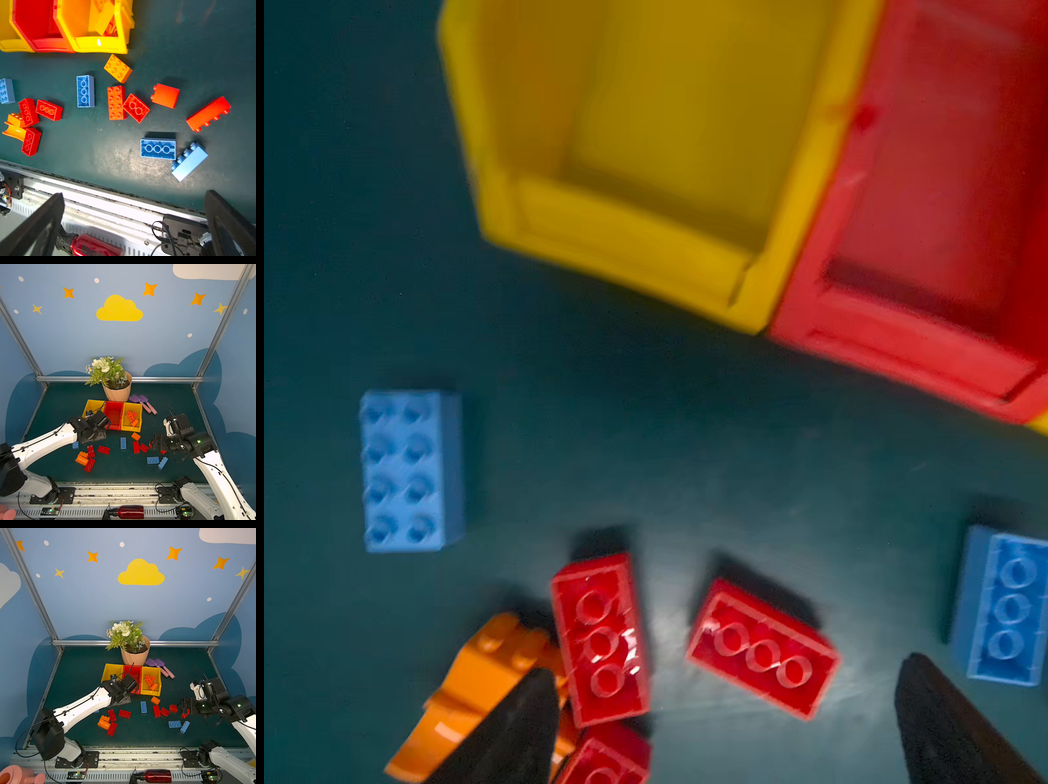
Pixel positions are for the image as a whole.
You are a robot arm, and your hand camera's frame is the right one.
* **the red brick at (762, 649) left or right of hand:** right
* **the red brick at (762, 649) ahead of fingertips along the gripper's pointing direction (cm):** 7.8
